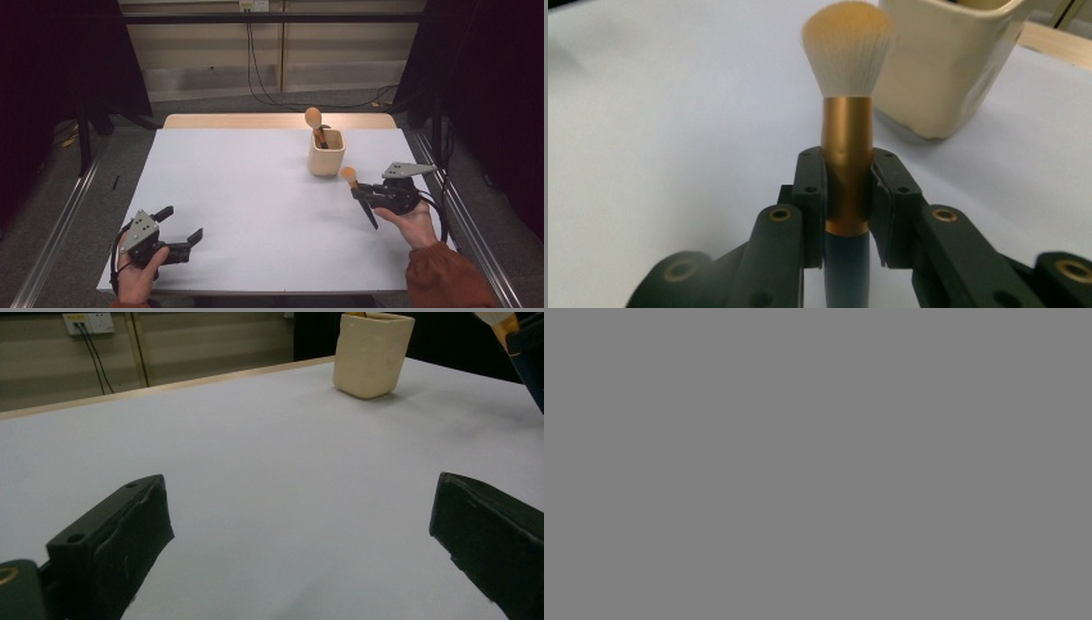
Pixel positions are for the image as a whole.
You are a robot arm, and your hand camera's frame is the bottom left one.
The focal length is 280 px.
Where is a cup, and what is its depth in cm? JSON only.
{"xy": [372, 353], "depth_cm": 37.8}
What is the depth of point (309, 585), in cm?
16.9
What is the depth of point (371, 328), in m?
0.364
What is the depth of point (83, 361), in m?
1.214
